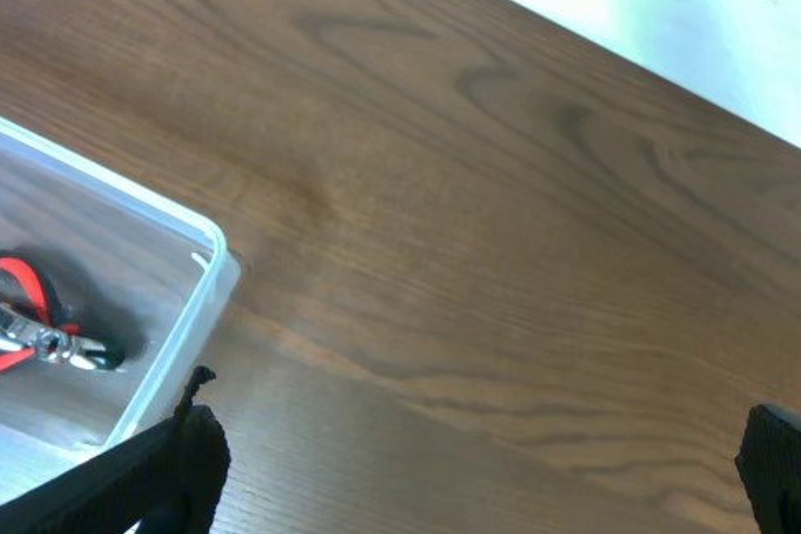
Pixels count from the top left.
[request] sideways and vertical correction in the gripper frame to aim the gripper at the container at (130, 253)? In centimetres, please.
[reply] 25 left / 9 down
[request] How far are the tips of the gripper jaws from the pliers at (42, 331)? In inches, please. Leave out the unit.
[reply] 15
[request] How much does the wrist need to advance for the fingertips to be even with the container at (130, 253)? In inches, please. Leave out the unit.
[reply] 11
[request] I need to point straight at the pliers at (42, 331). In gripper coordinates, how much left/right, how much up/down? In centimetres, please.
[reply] 28 left / 12 down
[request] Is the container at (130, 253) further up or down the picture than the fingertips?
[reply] up
